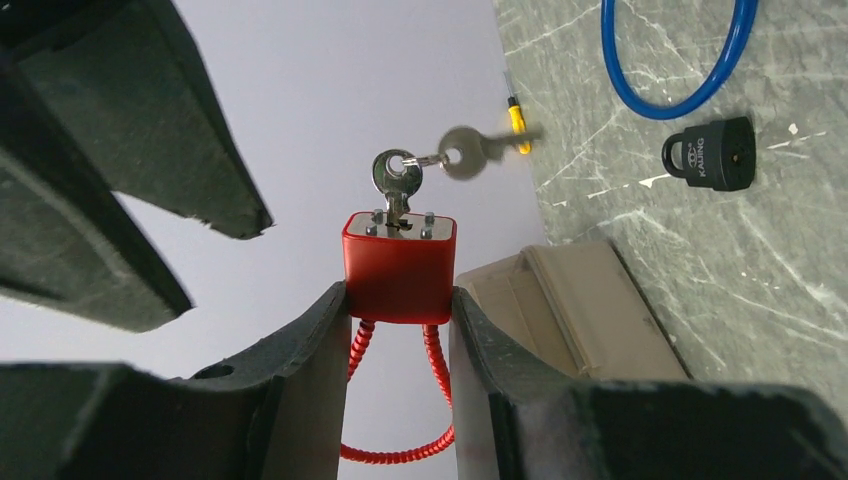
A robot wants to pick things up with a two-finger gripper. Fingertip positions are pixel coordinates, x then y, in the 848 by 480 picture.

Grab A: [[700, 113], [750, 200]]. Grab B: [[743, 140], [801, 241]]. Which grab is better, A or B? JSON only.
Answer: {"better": "A", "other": "finger_hits_object"}

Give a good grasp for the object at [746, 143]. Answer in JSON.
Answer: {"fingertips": [[719, 107], [726, 198]]}

